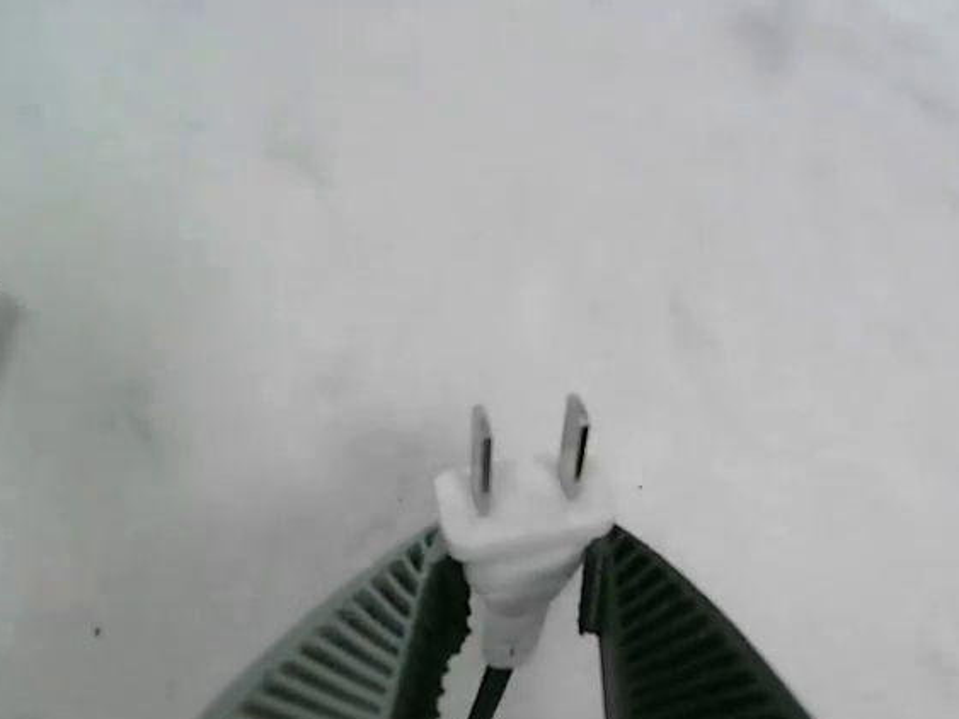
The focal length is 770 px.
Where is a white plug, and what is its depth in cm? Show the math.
Location: (520, 518)
Opposite edges: (449, 550), (610, 505)
Apparent span = √((610 - 449)² + (550 - 505)²) = 167 px
Physical span ≈ 2.6 cm
Depth = focal length · physical span / apparent span = 770 · 2.6 / 167 = 12.0 cm
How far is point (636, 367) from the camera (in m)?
0.163
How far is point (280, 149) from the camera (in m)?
0.148
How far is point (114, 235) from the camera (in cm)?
15.3
